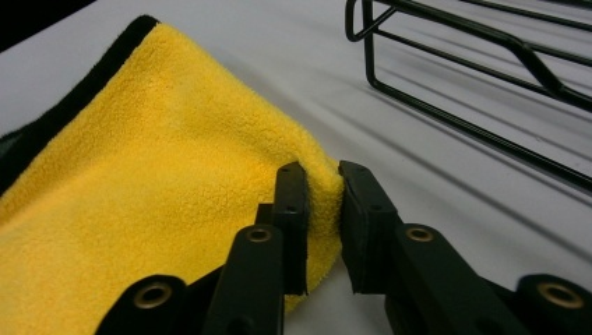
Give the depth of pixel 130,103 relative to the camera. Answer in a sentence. The camera is separated from pixel 130,103 by 14.9 centimeters.
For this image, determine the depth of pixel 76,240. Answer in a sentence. The distance between the lens and pixel 76,240 is 11.3 centimeters.
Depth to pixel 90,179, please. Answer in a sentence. Pixel 90,179 has a depth from the camera of 13.9 centimeters.
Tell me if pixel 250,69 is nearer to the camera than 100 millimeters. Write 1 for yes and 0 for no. 0
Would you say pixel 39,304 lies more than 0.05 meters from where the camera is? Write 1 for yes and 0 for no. 1
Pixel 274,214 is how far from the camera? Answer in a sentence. Seen from the camera, pixel 274,214 lies at a depth of 7.3 centimeters.
